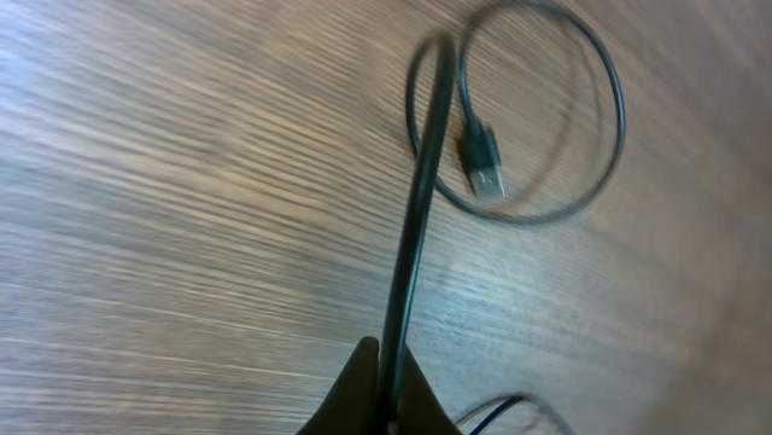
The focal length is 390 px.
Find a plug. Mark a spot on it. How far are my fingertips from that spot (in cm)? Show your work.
Where the fingertips would meet: at (382, 357), depth ≈ 9.5 cm
Plug: at (478, 150), depth ≈ 16.6 cm
Ahead = object depth − fingertip depth = 16.6 − 9.5 = 7.1 cm
Right of the fingertips ≈ 4.0 cm
Down from the fingertips ≈ -6.2 cm
Total distance = √(ahead² + right² + down²) = √(7.1² + 4.0² + (-6.2)²) = 10.2 cm
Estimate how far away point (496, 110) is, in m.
0.176
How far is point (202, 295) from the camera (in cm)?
13.0
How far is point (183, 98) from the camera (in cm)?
12.1
